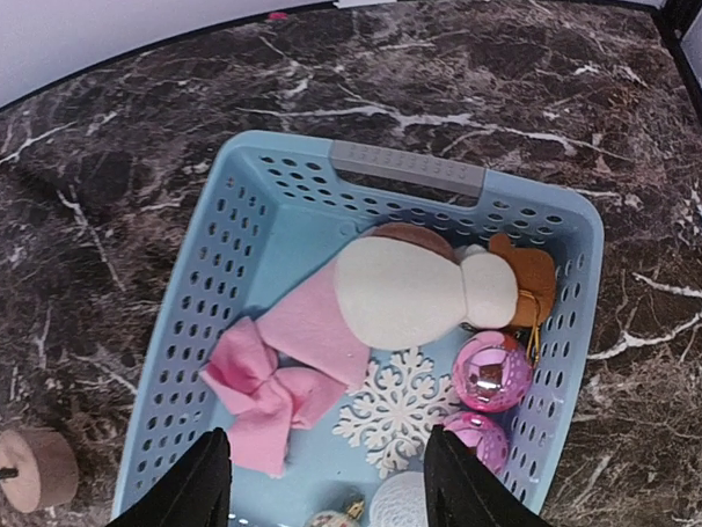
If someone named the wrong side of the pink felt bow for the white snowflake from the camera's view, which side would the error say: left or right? left
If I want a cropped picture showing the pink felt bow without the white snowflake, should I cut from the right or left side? right
